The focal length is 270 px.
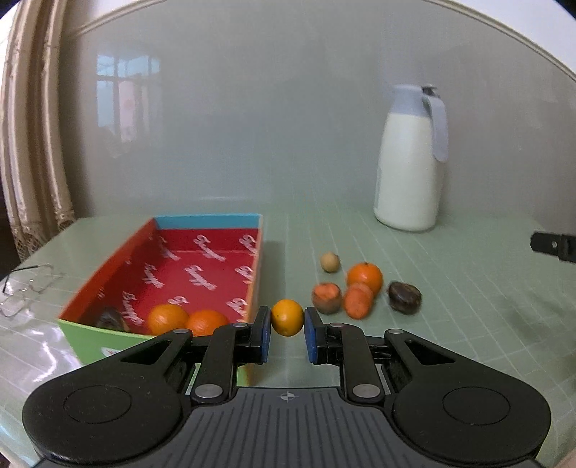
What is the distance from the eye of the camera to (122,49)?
422mm

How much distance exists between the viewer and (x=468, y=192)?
0.556 metres

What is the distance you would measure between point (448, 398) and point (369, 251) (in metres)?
0.366

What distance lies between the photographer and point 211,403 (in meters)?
0.056

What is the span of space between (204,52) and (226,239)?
1.381 feet

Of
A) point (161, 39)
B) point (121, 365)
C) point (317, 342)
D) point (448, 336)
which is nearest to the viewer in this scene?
point (121, 365)

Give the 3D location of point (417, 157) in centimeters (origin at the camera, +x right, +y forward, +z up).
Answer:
(22.3, 40.8, 15.8)

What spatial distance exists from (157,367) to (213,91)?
57.0cm

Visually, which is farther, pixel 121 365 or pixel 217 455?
pixel 121 365

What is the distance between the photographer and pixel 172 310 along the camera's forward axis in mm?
222

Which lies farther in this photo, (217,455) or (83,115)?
(83,115)

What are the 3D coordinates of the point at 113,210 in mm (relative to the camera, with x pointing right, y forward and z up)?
(-466, 606, 102)

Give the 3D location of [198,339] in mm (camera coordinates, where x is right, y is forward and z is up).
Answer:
(-33, 92, -33)

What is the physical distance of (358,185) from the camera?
569 millimetres

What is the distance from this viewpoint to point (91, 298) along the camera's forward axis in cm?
21.6

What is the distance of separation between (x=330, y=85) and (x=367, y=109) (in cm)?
9.3

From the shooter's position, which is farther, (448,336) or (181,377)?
(448,336)

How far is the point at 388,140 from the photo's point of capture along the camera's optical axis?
0.437 meters

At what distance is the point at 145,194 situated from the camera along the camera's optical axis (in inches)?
23.13

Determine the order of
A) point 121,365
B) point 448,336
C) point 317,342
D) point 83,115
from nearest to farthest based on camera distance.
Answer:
point 121,365 < point 317,342 < point 448,336 < point 83,115

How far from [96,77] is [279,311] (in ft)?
2.427

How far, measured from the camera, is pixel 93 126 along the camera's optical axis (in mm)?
505

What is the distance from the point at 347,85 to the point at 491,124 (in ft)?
1.270
